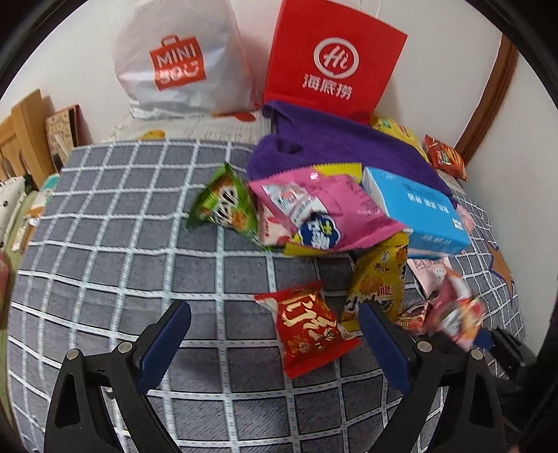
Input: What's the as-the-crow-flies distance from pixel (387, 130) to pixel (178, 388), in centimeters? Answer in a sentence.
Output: A straight line from pixel (387, 130) to pixel (178, 388) would be 55.2 cm long.
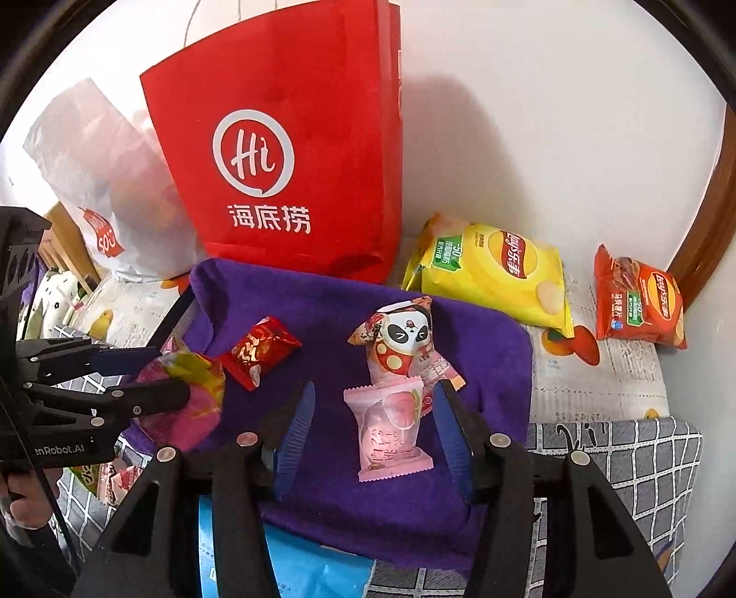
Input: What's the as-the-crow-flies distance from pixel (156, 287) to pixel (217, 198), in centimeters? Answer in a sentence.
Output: A straight line from pixel (156, 287) to pixel (217, 198) would be 18.9 cm long.
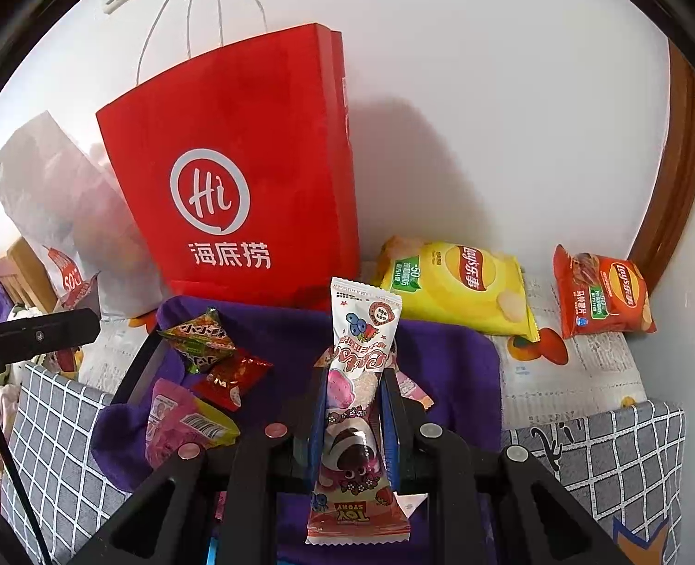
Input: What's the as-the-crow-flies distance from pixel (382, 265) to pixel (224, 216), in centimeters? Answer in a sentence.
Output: A straight line from pixel (382, 265) to pixel (224, 216) would be 16.7 cm long.
